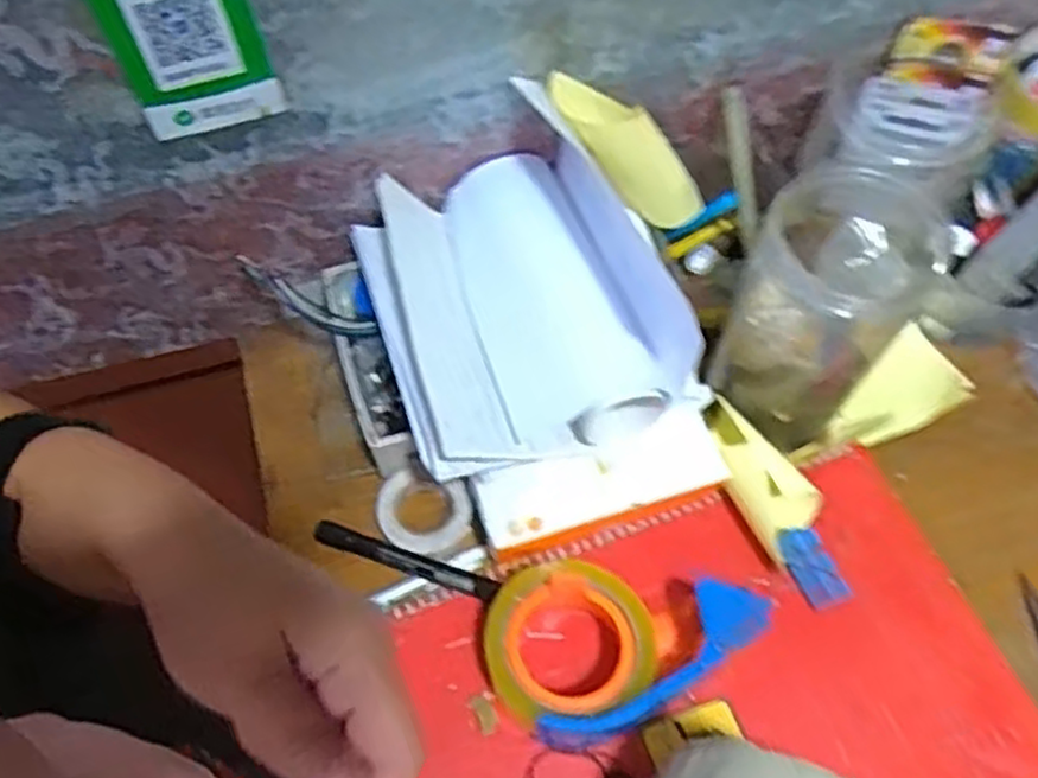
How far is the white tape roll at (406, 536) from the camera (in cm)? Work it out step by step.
Opposite edges: (373, 512), (472, 512)
Real size ~ 6.9 cm
Apparent size = 472 - 373 = 99 px
Focal length ~ 860 px
Depth = focal length * real size / apparent size = 860 * 6.9 / 99 = 59.9 cm
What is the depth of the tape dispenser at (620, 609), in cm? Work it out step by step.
Opposite edges: (487, 605), (758, 637)
Real size ~ 16.6 cm
Apparent size = sqrt((758 - 487)**2 + (637 - 605)**2) = 273 px
Depth = focal length * real size / apparent size = 860 * 16.6 / 273 = 52.3 cm
